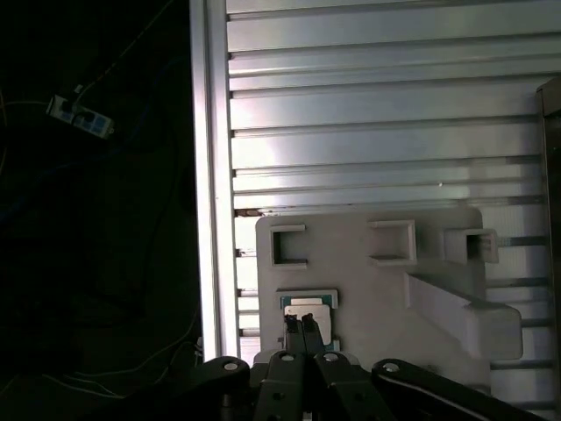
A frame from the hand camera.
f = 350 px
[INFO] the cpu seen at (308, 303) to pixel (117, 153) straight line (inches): 43.1
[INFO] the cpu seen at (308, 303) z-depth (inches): 12.7
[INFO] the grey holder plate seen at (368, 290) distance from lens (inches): 13.1
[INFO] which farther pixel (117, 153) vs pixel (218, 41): pixel (117, 153)
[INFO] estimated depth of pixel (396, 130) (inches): 13.4
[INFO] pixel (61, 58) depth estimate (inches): 47.9
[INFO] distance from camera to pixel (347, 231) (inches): 13.2
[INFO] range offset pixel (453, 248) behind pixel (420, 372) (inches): 8.0
